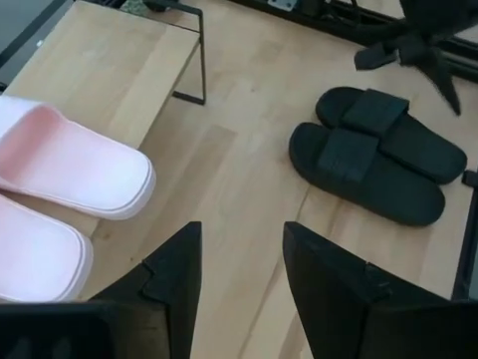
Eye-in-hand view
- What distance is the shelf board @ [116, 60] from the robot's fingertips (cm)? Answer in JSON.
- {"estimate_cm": 38.2}
